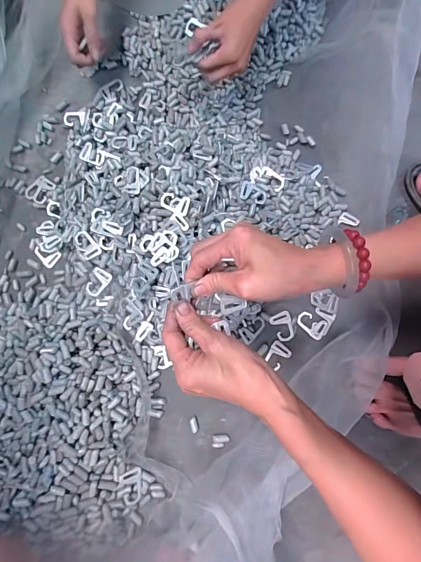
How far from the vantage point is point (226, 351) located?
0.921ft

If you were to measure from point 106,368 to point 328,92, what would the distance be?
1.811 ft

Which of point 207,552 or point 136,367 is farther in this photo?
point 136,367

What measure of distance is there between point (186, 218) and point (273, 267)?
0.819 feet

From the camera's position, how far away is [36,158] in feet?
1.841

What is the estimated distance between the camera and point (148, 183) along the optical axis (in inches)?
20.07

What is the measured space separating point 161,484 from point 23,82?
66.4cm

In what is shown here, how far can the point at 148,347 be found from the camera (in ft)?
1.625

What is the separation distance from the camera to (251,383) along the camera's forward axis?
0.271 metres

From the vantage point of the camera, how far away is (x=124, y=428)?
457 mm

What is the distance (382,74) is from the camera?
0.508m

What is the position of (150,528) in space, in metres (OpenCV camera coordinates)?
(-0.076, 0.313, 0.423)

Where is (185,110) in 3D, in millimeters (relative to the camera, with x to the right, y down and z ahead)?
(-42, -290, 570)

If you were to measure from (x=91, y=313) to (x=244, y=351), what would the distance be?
0.297 m

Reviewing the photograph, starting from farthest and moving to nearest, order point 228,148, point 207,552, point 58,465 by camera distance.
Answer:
point 228,148 > point 58,465 > point 207,552

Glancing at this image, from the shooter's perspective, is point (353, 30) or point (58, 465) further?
point (353, 30)

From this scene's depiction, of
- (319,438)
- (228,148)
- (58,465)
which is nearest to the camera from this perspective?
(319,438)

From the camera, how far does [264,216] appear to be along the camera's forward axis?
500mm

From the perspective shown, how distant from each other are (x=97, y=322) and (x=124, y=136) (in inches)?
12.00

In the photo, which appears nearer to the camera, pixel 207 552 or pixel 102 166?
pixel 207 552

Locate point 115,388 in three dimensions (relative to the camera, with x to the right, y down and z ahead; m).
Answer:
(-0.132, 0.148, 0.464)

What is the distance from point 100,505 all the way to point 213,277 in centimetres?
35.3

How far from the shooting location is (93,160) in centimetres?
53.9
